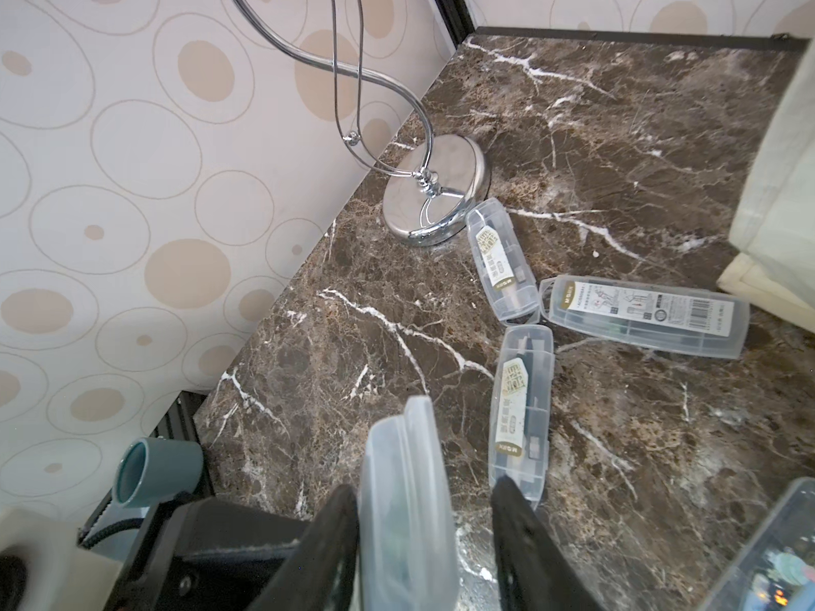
**How much distance separates the camera from the chrome stand located at (440, 179) (cm)? Round it.**
Roughly 41 centimeters.

**am i left of the chrome stand located at (440, 179)
Yes or no?**
yes

